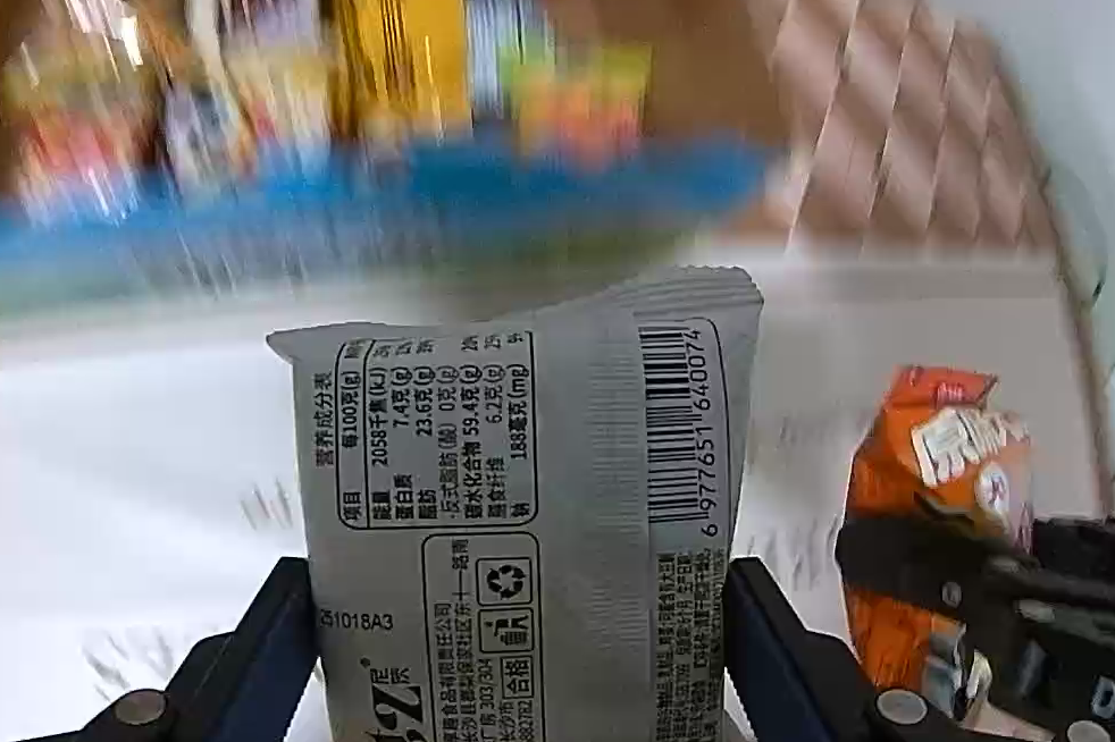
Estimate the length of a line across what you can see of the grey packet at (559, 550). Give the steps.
True size ≈ 6.6 cm
Edge pixels: (310, 573), (733, 535)
Size in the image = sqrt((733 - 310)^2 + (573 - 535)^2) = 425 px
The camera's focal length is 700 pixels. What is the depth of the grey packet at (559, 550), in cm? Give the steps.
Distance from the camera = focal length * true size / size in the image = 700 * 6.6 / 425 = 10.9 cm
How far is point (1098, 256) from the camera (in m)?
0.487
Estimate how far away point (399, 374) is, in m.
0.105
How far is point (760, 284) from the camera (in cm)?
35.1
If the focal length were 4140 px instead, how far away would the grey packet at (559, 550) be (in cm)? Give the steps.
Distance from the camera = focal length * true size / size in the image = 4140 * 6.6 / 425 = 64.3 cm
